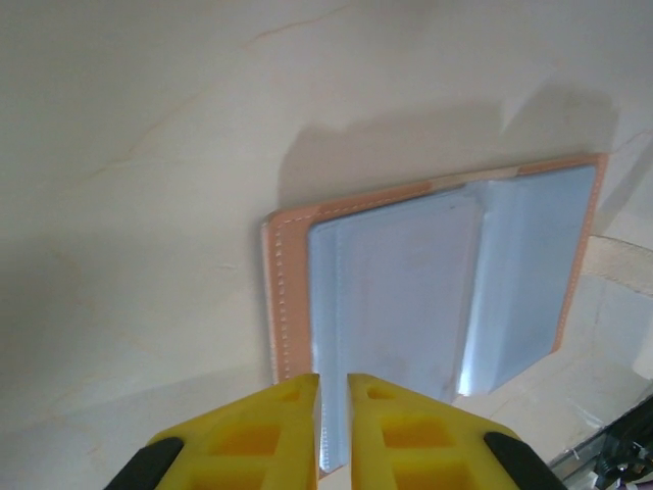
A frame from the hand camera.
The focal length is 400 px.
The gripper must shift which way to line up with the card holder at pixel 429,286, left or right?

right

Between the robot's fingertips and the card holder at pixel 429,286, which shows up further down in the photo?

the robot's fingertips

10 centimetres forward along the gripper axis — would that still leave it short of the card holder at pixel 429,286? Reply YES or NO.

NO

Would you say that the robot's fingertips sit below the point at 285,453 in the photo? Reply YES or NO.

NO

